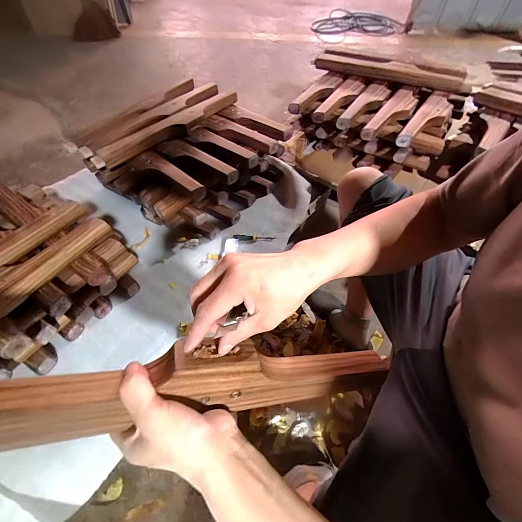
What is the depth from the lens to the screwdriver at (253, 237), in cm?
85.3
